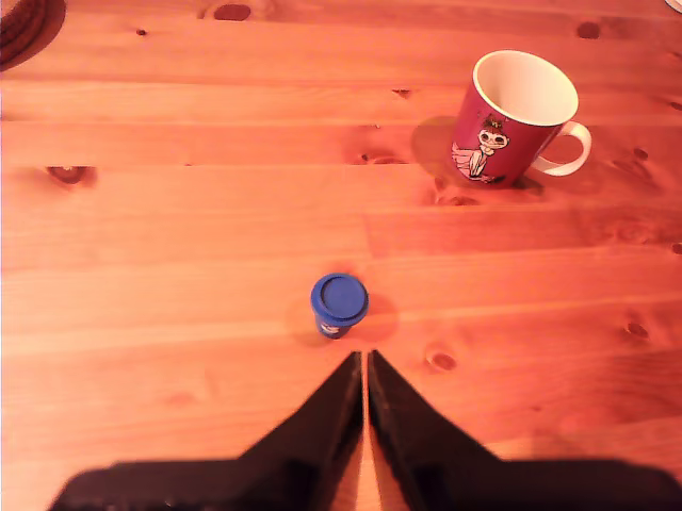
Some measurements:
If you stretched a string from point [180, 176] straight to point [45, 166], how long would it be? 9.8 cm
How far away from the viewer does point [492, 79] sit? 39.6 cm
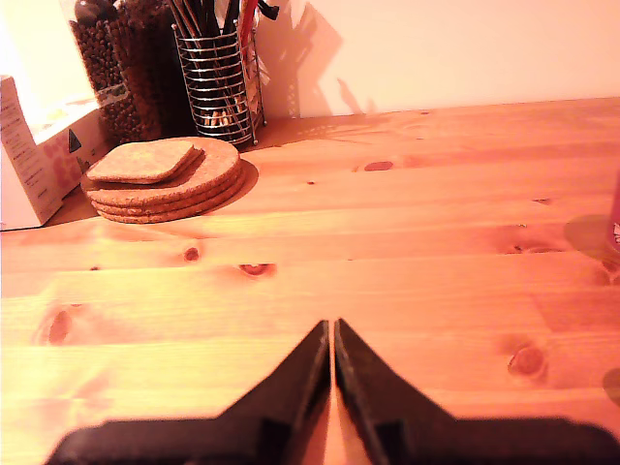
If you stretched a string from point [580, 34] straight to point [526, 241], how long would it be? 45.1 cm
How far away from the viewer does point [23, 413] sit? 27.9 cm
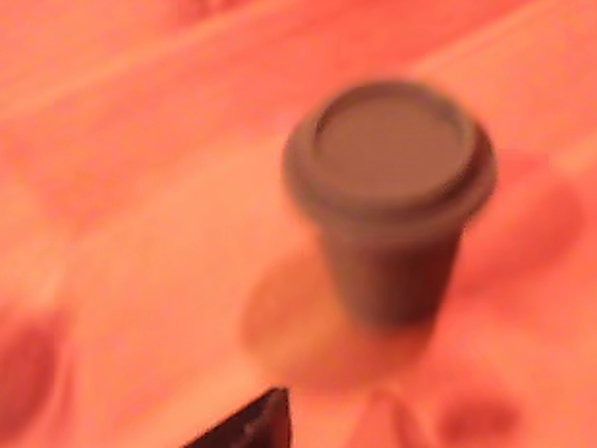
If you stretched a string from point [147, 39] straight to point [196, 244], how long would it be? 7.1 cm
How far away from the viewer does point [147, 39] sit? 23.0 cm
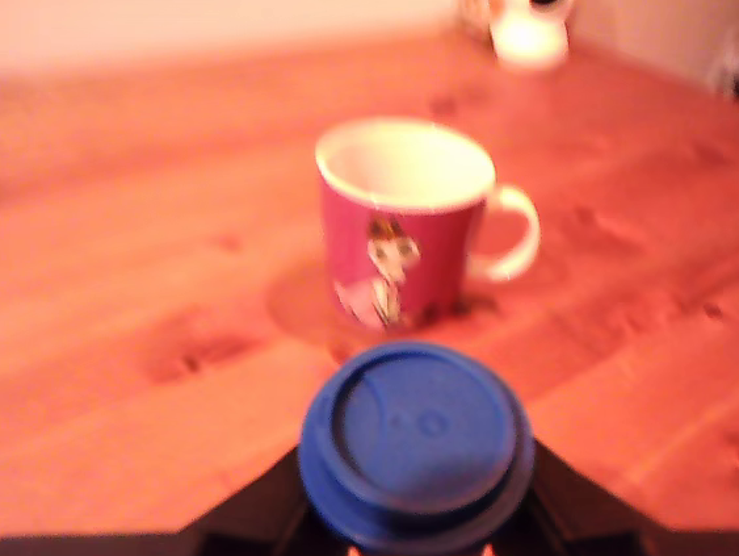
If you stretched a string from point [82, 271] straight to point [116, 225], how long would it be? 4.6 cm
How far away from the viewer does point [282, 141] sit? 46.4 cm
